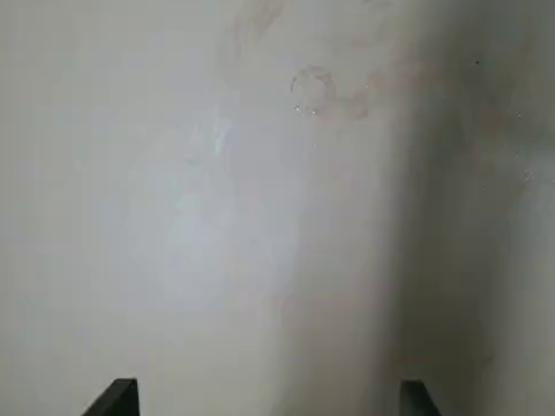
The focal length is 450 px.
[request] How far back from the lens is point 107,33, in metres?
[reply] 0.560 metres.
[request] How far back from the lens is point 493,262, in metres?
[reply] 0.570 metres.
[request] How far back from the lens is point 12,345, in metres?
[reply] 0.671 metres.
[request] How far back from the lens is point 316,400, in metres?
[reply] 0.639 metres.
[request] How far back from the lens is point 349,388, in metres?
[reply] 0.630 metres.
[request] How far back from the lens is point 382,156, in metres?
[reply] 0.556 metres.
